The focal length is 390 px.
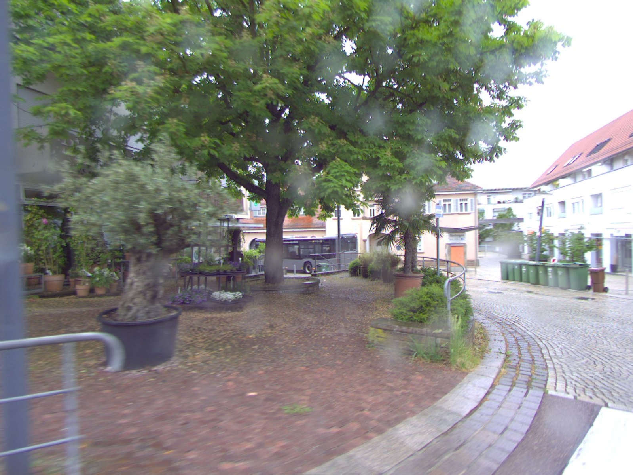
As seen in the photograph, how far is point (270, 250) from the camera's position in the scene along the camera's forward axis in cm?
1083

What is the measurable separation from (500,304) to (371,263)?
5042 millimetres

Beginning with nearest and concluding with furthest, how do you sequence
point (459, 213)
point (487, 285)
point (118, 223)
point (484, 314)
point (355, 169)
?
point (118, 223)
point (355, 169)
point (484, 314)
point (487, 285)
point (459, 213)

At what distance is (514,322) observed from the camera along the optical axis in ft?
28.2

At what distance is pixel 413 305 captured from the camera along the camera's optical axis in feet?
19.7

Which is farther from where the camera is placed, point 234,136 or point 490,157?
point 490,157

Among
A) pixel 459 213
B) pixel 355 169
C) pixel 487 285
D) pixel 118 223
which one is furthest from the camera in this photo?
pixel 459 213

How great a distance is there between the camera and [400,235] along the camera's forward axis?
37.5 feet

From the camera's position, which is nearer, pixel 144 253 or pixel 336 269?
pixel 144 253

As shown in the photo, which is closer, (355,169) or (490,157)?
(355,169)

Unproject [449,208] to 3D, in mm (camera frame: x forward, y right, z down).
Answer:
(38772, 13217, -2796)

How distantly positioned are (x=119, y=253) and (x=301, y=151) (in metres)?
6.73

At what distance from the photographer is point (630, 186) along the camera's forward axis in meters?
26.4

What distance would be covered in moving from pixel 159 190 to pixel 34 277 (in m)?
7.96

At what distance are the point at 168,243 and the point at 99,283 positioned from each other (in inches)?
218

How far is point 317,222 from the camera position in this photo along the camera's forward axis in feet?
148

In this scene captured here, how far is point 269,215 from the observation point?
1072 cm

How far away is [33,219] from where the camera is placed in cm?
977

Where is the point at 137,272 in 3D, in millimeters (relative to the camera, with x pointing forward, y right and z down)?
(4511, -2072, 392)

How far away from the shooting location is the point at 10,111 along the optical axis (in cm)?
228

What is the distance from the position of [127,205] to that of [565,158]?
175ft

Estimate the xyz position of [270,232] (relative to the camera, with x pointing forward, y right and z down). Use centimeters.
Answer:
(1081, -128, -12)

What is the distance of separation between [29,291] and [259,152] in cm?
522
